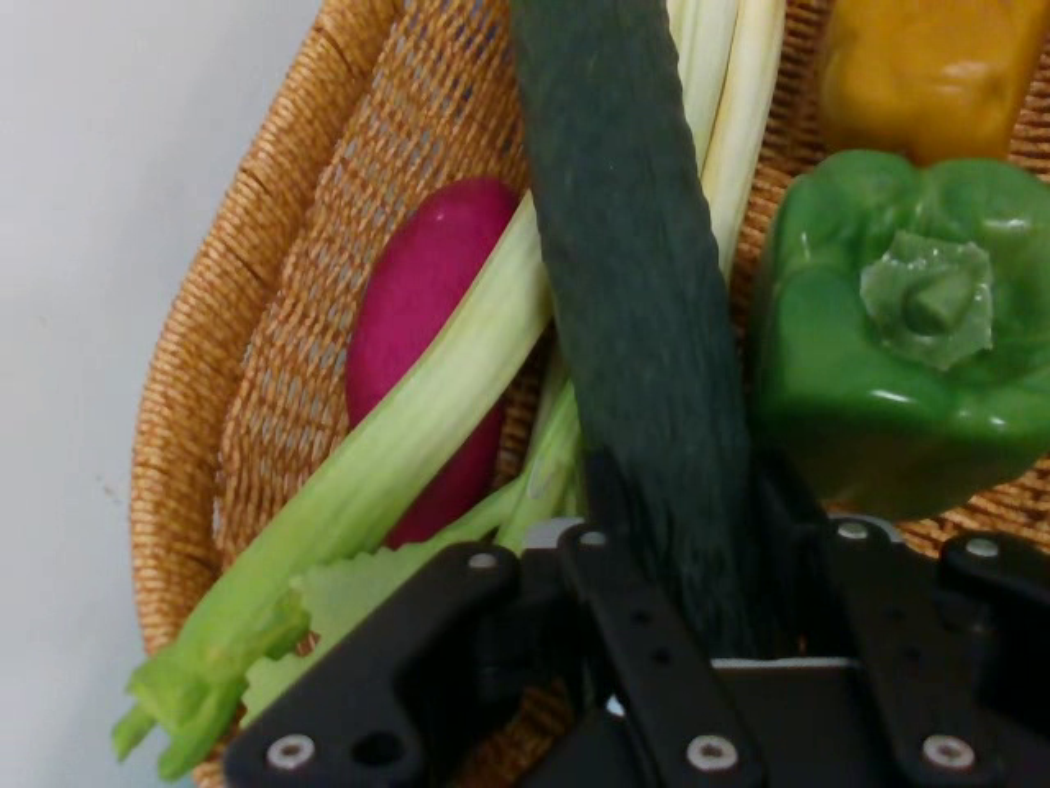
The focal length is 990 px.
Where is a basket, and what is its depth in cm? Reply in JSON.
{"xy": [228, 361], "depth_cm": 26.1}
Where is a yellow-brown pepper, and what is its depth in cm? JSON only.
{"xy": [926, 76], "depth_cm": 24.7}
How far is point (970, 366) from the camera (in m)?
0.188
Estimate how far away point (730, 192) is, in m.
0.277
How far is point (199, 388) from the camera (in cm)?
25.2
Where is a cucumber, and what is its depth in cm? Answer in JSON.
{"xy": [634, 294], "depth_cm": 19.5}
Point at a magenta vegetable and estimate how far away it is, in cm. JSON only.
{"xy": [432, 327], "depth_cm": 25.3}
